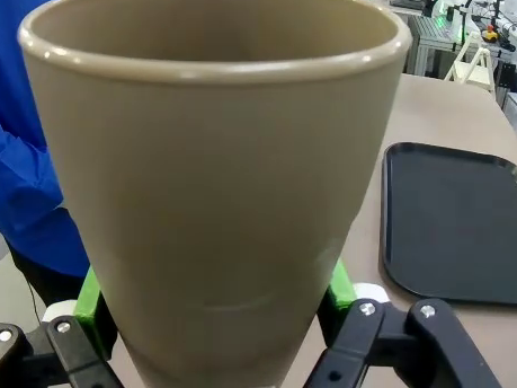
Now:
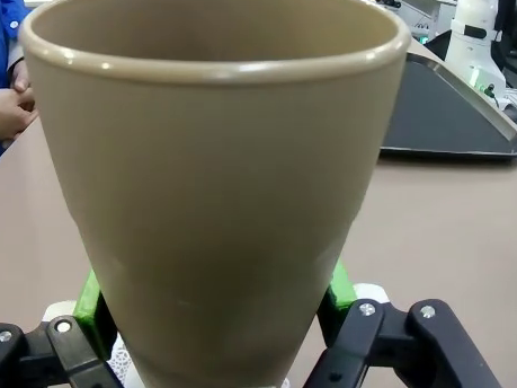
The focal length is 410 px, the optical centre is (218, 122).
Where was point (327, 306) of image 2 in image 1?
on the gripper
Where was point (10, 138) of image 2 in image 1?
hidden
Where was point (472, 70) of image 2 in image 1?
out of view
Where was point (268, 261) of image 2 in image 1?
on the gripper
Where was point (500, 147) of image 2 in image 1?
out of view
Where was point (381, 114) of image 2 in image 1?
on the gripper
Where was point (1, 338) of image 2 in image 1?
on the gripper
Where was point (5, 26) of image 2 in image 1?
hidden
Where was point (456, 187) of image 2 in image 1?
[481, 332]
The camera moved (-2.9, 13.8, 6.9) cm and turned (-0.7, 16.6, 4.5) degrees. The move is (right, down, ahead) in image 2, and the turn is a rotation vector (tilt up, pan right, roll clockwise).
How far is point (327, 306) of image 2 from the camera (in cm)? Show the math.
Match in image 1: it moves with the camera, so can't triangulate
Estimated depth: about 10.4 cm
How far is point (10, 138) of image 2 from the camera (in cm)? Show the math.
Match in image 1: hidden, so can't triangulate
Estimated depth: about 50.8 cm
